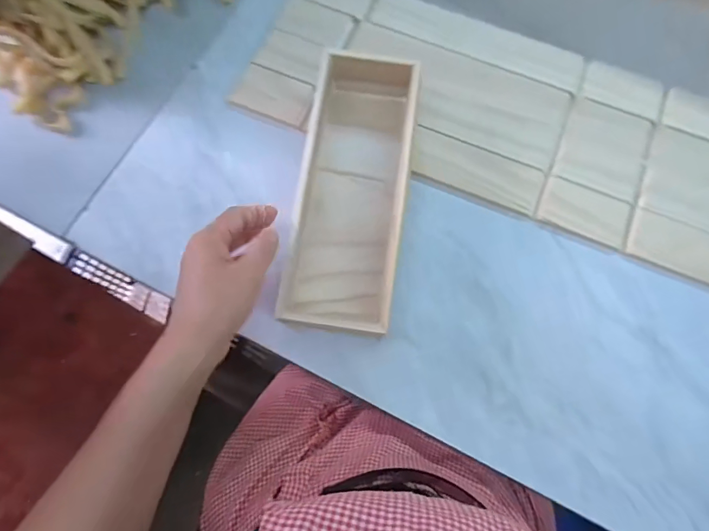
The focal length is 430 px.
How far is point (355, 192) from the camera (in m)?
0.403
